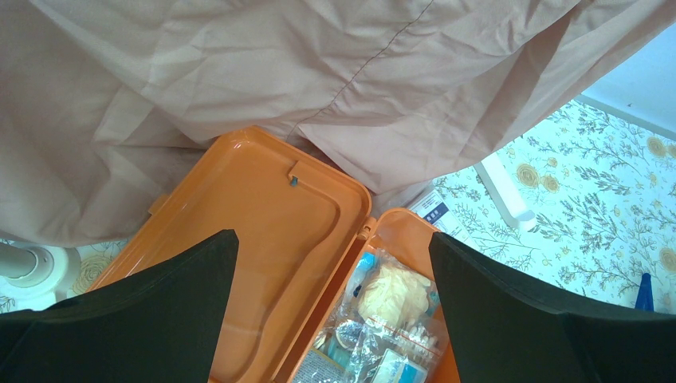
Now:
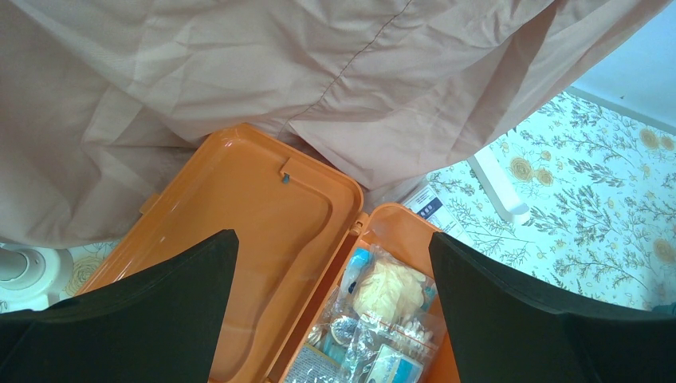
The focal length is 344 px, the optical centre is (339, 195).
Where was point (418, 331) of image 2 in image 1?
[423, 336]
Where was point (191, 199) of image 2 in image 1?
[200, 201]
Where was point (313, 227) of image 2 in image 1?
[321, 230]
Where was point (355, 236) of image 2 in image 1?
[362, 241]
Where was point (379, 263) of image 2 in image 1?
[384, 267]
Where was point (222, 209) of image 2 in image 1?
[230, 211]
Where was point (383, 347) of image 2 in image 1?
[388, 352]
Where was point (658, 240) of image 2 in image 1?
[665, 249]
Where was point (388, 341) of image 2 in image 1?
[393, 345]
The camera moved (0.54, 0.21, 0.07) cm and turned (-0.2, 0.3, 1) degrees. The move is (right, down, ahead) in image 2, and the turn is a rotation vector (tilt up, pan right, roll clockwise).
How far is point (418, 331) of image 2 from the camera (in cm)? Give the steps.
In image 1: (423, 336)
Lens distortion: small
Corrected for the turn = (423, 336) rotated by (0.2, -0.3, -1) degrees = (423, 333)
Parallax in x = 423 - 418 = 5 px, too small to triangulate
Estimated depth ≈ 36.8 cm
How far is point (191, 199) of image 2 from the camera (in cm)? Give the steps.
In image 1: (200, 201)
Lens distortion: small
Corrected for the turn = (200, 201) rotated by (0.2, -0.3, -1) degrees = (198, 202)
Parallax in x = 198 - 191 = 7 px, too small to triangulate
Estimated depth ≈ 30.9 cm
